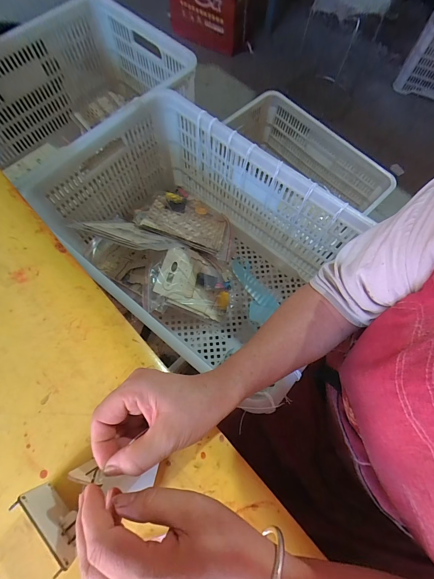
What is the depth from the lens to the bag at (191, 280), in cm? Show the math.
Edges: (144, 294), (229, 294)
Real size parallel to the image plane ≈ 23.0 cm
Size in pixels = 229 − 144 = 85 px
Focal length ≈ 280 px
Distance from the camera = focal length × real size / size in pixels = 280 × 23.0 / 85 = 75.8 cm
